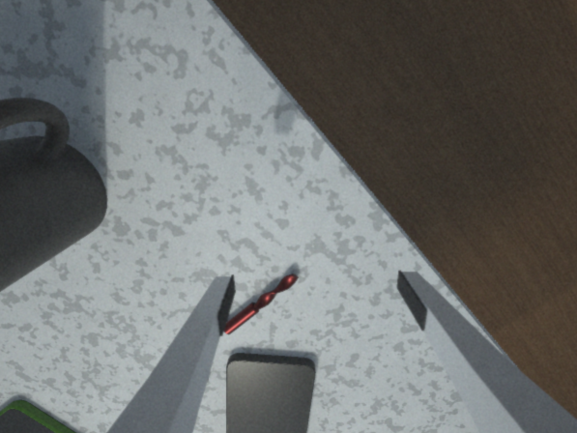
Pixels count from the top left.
[request] Depth check: is the point at column 544, row 99 in front of the mug at column 35, row 192 from the camera's point of view?
[reply] No.
[request] What's the range from the camera to the phone at column 268, row 399?
[reply] 25.5 centimeters.
[request] Report the depth value at the point at column 320, row 96.
[reply] 74.2 centimeters.
[request] Kindly provide the distance between the point at column 401, row 131 and the mug at column 35, row 192.
[reply] 77.4 centimeters.
[request] Estimate the distance from the camera to the point at column 108, row 139.
[reply] 18.6 centimeters.
